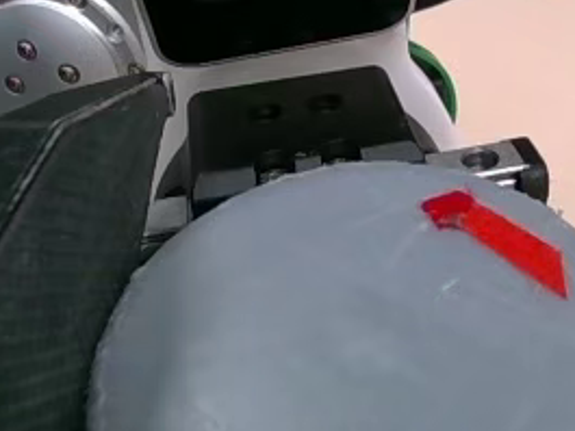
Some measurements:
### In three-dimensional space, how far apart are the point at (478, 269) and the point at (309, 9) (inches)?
The distance is about 2.6 in.

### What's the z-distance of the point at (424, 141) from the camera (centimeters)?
Roughly 15.1 cm.

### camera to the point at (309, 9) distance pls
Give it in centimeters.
I'd say 13.1 cm.

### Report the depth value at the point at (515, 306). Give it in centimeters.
I'd estimate 7.5 cm.

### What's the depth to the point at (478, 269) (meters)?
The depth is 0.077 m.

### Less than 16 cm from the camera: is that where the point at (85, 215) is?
yes

